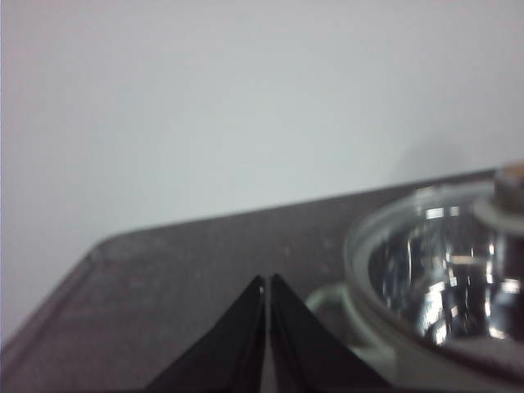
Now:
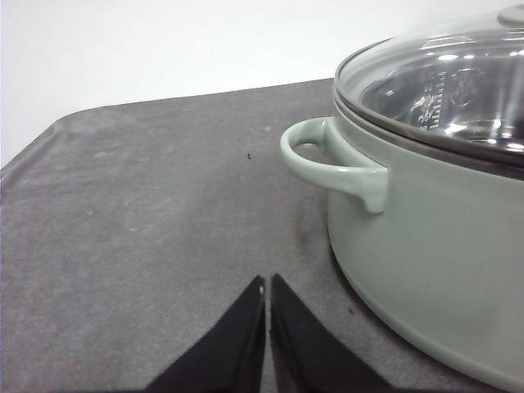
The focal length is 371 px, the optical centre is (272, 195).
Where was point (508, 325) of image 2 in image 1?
out of view
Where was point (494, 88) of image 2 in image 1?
[484, 237]
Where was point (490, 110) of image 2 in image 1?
[484, 254]
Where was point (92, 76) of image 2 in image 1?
[128, 204]
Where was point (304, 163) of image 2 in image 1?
hidden
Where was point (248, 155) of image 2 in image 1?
hidden
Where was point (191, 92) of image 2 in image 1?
[215, 213]
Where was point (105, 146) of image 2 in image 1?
[139, 273]
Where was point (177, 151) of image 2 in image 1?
[205, 278]
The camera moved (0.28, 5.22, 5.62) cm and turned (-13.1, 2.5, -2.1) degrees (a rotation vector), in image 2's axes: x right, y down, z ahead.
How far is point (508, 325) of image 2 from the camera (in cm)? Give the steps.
Match in image 1: out of view, so can't triangulate
Depth by eye ≈ 16.0 cm
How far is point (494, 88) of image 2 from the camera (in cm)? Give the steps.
Match in image 1: (484, 237)
Lens distortion: small
With the camera's turn undone = (484, 237) rotated by (13.1, -2.5, 2.1) degrees = (463, 159)
Shift in y = 159 - 88 = 71 px
Pixels from centre = 159 - 195 = -36 px
Depth = (focal length · move down - pixels from centre · move ahead) / shift = (371 · 5.22 - (-36) · 5.62) / 71 = (1936.62 - (-202.32)) / 71 = 2138.94 / 71 = 30.1 cm
